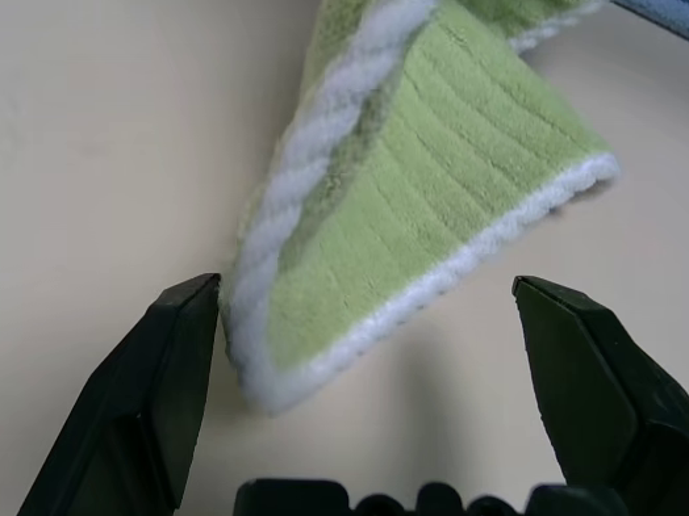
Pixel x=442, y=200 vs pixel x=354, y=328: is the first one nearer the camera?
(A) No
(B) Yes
A
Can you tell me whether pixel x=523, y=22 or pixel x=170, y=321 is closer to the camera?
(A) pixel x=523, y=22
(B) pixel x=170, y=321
B
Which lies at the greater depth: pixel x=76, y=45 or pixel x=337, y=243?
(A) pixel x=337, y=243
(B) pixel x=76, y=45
B
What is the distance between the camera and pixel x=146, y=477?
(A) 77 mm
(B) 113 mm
A
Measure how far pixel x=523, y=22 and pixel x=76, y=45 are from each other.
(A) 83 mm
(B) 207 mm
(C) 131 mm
B
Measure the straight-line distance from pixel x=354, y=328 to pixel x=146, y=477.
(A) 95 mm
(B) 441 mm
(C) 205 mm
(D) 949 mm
A
